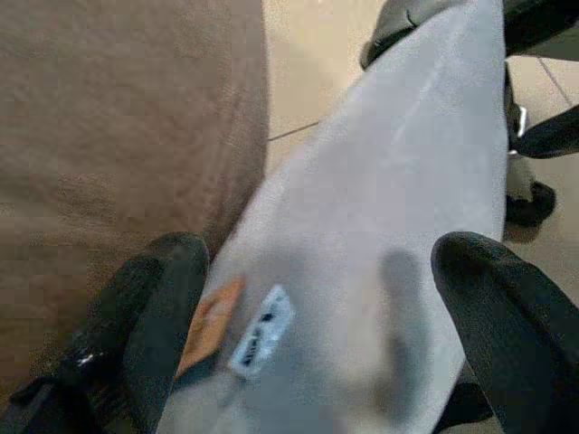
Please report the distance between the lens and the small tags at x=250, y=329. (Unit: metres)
0.110 m.
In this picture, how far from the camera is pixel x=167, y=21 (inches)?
5.3 in.
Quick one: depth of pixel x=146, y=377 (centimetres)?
6.7 cm.
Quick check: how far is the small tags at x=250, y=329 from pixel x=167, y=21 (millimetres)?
114 mm.
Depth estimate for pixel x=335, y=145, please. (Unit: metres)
0.158 m.
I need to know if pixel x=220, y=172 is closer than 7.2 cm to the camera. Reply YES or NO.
NO.
